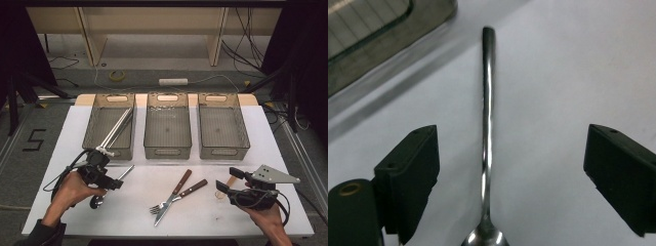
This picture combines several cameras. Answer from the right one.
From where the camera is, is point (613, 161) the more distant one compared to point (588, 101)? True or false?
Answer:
false
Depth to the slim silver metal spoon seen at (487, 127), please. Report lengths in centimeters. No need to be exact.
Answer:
approx. 15 cm
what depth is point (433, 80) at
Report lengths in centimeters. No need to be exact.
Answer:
approx. 16 cm
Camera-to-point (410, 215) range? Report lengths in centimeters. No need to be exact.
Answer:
approx. 7 cm
